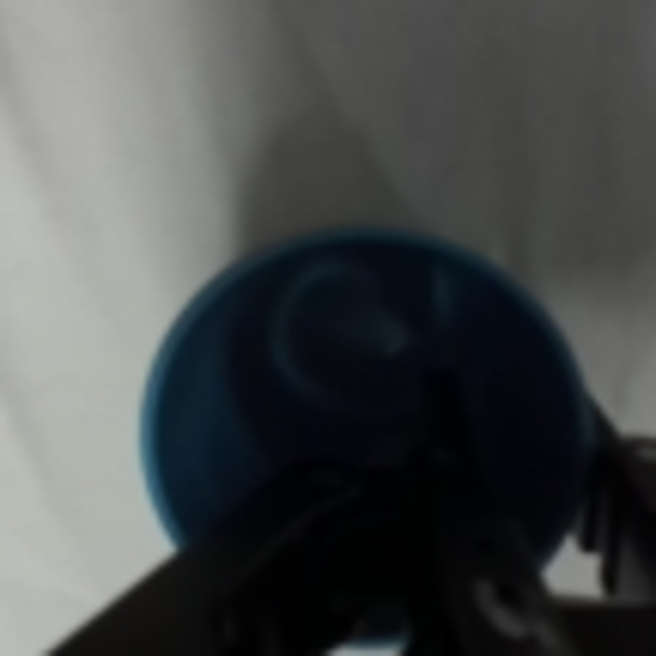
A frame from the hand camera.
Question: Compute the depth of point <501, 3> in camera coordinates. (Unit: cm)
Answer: 17.8cm

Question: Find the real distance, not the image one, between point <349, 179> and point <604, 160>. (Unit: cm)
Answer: 6.7cm

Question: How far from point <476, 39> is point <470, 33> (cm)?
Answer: 0.2cm

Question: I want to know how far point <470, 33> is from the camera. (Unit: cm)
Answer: 18.1cm

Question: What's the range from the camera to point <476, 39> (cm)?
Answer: 18.1cm

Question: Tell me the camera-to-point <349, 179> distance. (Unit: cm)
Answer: 19.4cm

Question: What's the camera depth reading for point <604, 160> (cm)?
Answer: 18.8cm

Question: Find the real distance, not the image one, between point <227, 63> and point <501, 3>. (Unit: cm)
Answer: 7.0cm

